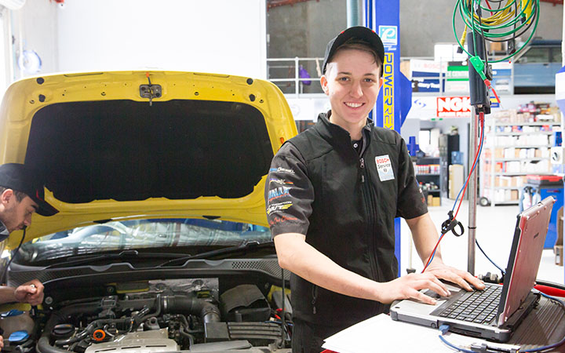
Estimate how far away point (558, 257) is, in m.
5.668
